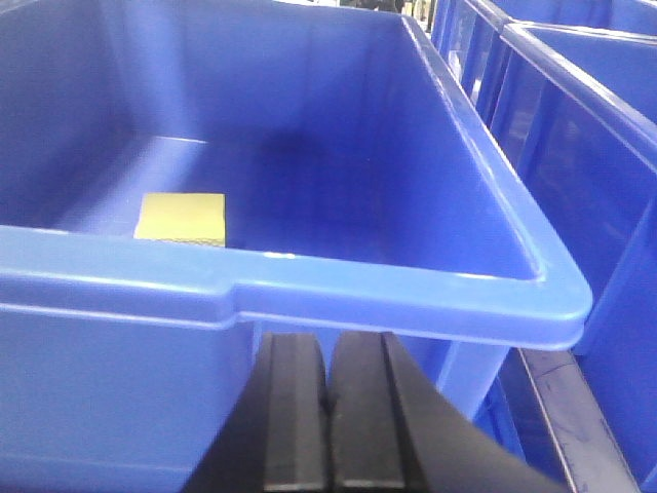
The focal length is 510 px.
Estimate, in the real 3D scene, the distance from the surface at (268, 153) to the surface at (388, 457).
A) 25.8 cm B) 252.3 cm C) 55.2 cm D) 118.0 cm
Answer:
C
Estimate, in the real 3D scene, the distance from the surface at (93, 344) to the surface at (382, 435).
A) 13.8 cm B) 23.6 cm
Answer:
A
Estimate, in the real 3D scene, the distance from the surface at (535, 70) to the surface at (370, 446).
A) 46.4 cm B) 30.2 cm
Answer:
A
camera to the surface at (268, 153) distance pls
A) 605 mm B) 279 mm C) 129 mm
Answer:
A
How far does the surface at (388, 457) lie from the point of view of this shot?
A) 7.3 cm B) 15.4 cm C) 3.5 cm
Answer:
A
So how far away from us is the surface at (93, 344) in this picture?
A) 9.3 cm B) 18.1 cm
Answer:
B
